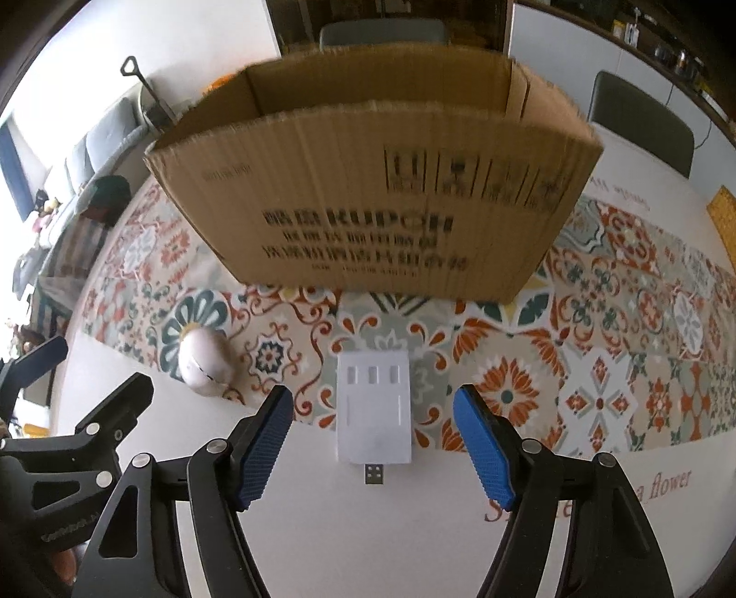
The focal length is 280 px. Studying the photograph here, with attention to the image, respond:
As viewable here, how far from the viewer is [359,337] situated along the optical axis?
211mm

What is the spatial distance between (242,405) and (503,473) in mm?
192

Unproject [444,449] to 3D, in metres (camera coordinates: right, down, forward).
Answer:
(0.049, 0.090, 0.173)

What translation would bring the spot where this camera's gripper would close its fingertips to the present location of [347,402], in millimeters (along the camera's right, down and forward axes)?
(-17, 18, 47)

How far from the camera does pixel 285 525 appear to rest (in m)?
0.158

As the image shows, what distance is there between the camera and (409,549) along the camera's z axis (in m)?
0.145

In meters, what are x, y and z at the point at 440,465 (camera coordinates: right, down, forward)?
(0.046, 0.100, 0.169)

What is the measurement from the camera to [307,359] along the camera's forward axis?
208 millimetres

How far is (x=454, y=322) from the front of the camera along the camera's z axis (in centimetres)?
20.8

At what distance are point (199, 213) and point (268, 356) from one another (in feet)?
0.391

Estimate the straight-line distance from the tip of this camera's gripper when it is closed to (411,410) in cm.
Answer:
6.8

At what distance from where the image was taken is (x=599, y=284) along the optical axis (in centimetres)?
20.7

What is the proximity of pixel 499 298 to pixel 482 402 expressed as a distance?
124mm

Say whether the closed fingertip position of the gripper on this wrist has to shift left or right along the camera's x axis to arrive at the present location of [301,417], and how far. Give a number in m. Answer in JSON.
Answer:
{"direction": "left", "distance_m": 0.052}

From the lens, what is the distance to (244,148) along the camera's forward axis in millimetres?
100

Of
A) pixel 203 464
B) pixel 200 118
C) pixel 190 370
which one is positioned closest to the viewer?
pixel 203 464

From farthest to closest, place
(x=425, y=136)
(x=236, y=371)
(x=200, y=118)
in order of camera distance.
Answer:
1. (x=236, y=371)
2. (x=200, y=118)
3. (x=425, y=136)

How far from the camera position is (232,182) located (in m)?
0.120

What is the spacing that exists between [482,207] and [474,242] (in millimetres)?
28

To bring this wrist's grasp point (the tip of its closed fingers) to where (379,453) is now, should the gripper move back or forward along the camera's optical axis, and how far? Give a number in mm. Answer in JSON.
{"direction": "forward", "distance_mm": 32}

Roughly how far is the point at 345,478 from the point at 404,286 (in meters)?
0.142

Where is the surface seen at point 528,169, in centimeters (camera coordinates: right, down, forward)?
(6.4, -6.0, 9.2)

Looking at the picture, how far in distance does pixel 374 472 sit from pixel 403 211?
15.2 centimetres

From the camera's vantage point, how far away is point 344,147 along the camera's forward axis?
100 mm

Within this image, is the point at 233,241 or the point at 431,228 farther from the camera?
the point at 233,241

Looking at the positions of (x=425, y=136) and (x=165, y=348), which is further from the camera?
(x=165, y=348)

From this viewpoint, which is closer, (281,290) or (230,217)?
(230,217)
